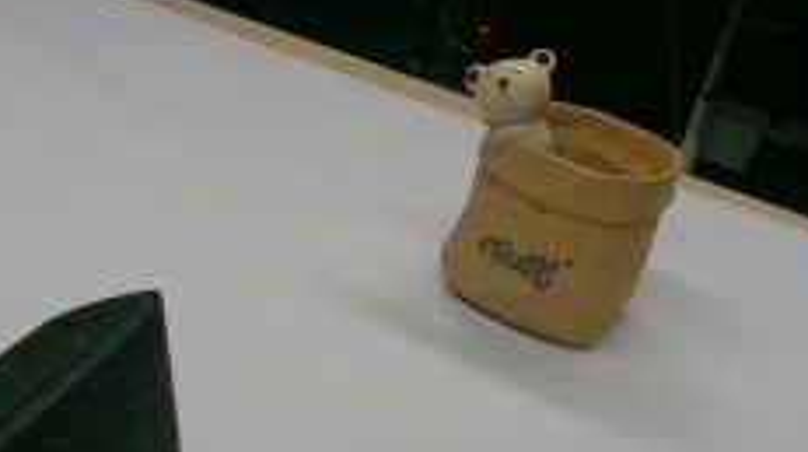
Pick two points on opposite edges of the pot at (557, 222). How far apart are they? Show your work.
Physical span ≈ 9.7 cm
Opposite edges: (494, 316), (580, 109)
Span in the image = √((580 − 494)² + (316 − 109)²) = 224 px
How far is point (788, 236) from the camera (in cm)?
44.4
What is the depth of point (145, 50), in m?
0.518
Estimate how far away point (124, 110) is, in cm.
43.0
